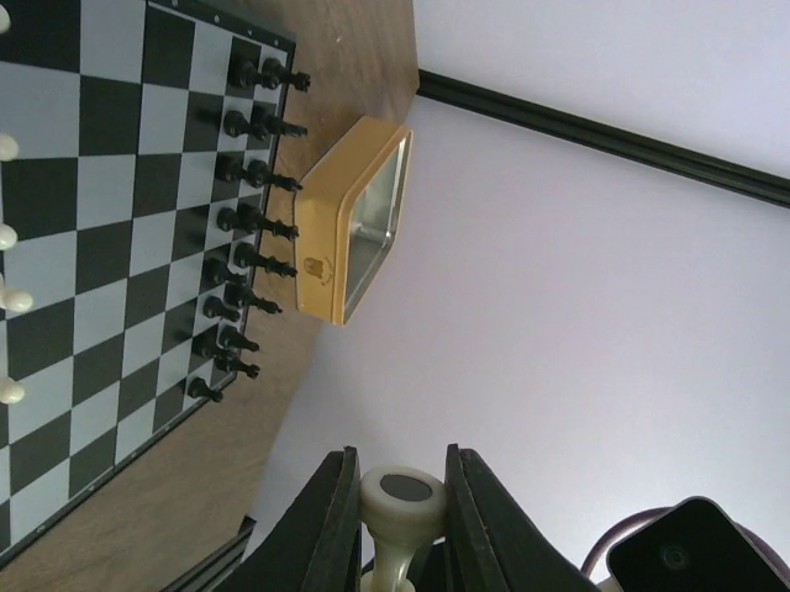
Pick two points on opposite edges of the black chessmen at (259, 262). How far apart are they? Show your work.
Physical span ≈ 4.2 cm
Opposite edges: (234, 250), (285, 275)
Span in pixels = √((285 − 234)² + (275 − 250)²) = 57 px
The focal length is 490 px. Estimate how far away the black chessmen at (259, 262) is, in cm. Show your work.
Distance = focal length × physical span ÷ span in pixels = 490 × 4.2 ÷ 57 = 36.1 cm
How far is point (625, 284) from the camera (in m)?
0.724
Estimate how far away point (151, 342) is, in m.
0.285
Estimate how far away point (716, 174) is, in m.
0.720
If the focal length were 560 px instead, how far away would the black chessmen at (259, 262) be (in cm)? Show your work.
Distance = focal length × physical span ÷ span in pixels = 560 × 4.2 ÷ 57 = 41.3 cm
